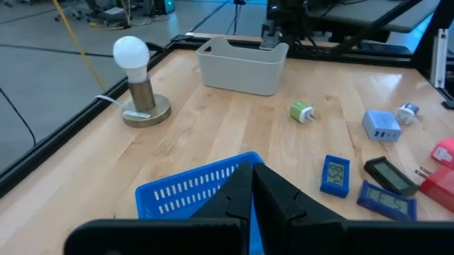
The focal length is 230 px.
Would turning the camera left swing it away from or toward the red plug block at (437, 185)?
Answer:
Away from.
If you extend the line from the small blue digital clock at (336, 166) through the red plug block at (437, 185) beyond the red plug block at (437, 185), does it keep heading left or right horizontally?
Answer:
Right.
